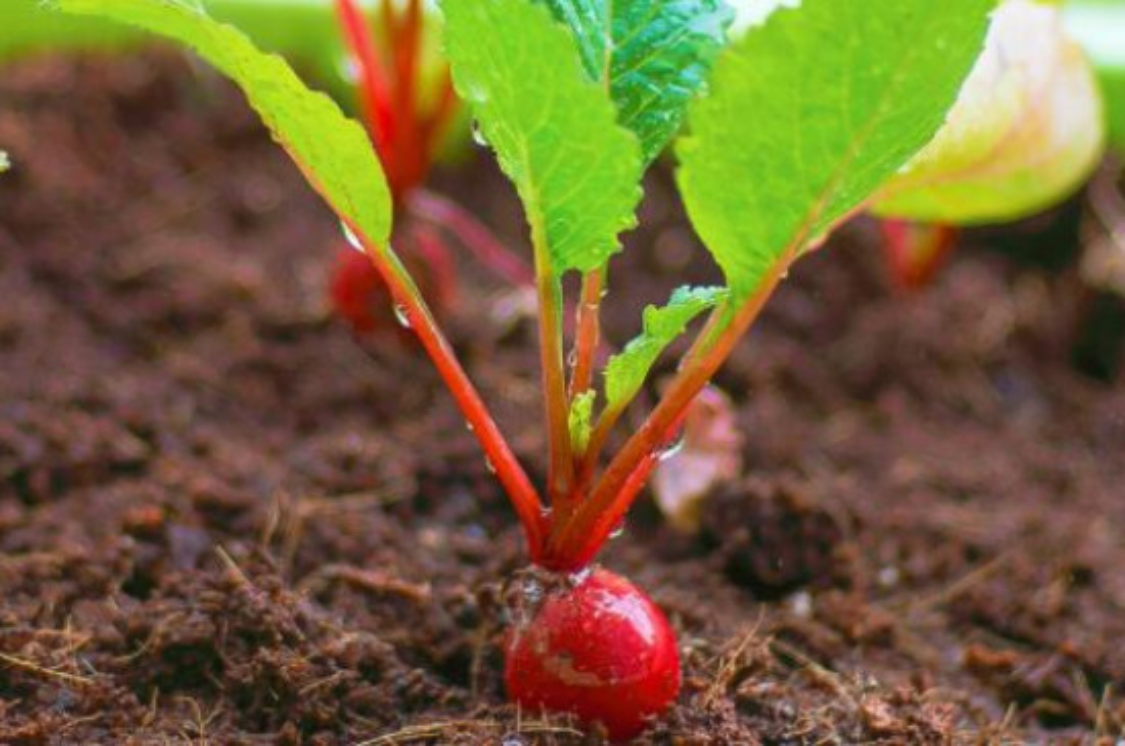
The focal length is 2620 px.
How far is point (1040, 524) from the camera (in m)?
0.503
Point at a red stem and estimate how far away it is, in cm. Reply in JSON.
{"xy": [463, 395], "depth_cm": 38.1}
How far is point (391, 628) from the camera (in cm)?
41.9
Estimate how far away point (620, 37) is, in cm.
37.1
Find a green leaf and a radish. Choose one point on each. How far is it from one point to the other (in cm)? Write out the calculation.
Green leaf: at (655, 342), depth ≈ 36.4 cm
Radish: at (596, 655), depth ≈ 37.9 cm
Difference across the image ≈ 4.6 cm
Depth difference = 37.9 - 36.4 = 1.5 cm
Distance = √(difference across the image² + depth difference²) = √(4.6² + 1.5²) = 4.8 cm
